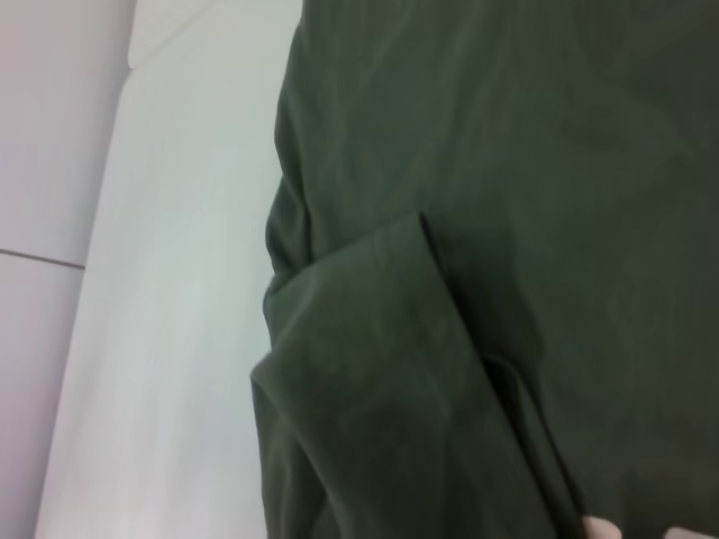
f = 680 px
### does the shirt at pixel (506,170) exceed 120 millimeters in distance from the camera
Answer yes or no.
yes

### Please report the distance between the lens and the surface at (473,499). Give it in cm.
20.8 centimeters

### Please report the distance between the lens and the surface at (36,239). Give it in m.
0.658 meters

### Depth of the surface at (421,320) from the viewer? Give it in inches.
8.9 inches

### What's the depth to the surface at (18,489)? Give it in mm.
643 millimeters

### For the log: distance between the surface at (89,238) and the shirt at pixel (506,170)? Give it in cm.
55.1 centimeters

